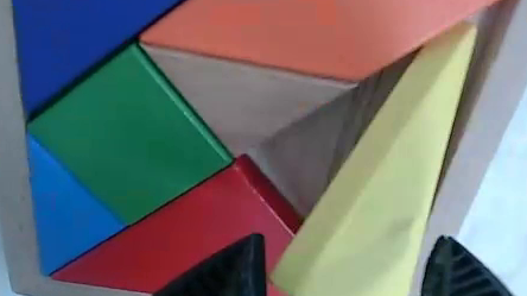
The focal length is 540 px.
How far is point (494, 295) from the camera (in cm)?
10.4
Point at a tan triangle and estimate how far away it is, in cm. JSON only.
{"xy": [246, 102], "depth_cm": 13.3}
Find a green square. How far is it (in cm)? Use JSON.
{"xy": [121, 130], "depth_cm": 13.8}
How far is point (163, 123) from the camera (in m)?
0.136
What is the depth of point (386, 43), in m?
0.122
